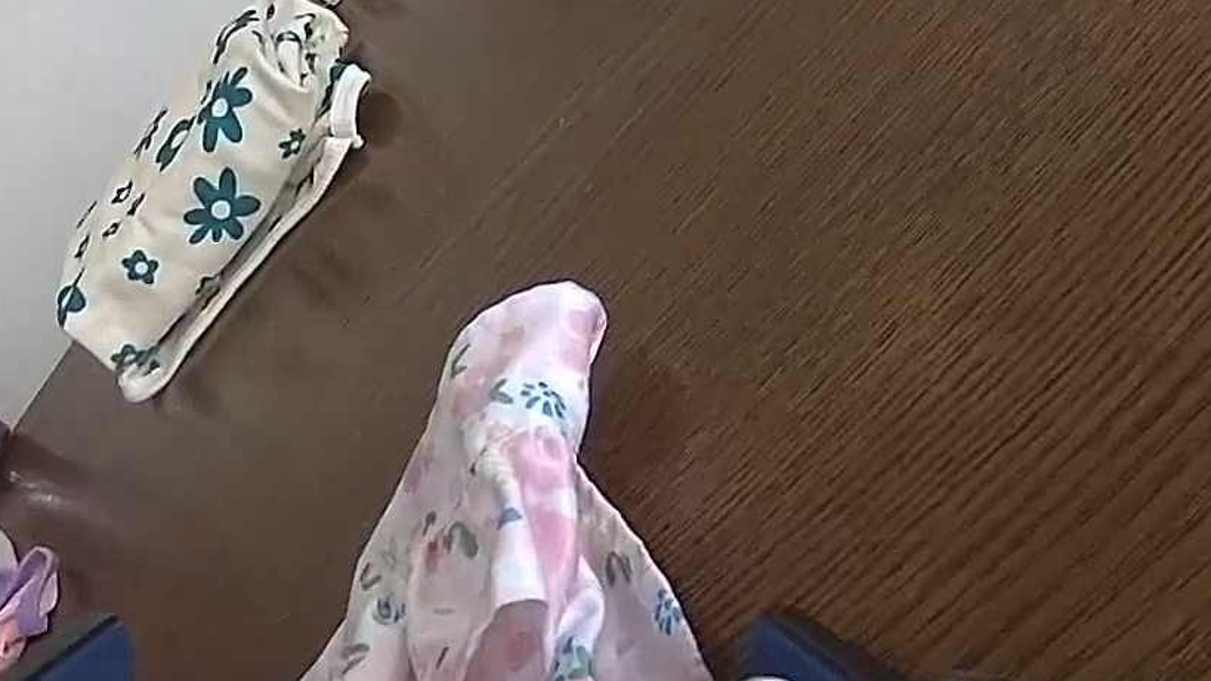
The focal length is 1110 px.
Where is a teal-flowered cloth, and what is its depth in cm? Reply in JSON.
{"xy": [241, 149], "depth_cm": 42.6}
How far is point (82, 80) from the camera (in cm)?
62.5
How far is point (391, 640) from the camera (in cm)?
18.9
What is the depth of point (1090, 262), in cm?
14.6
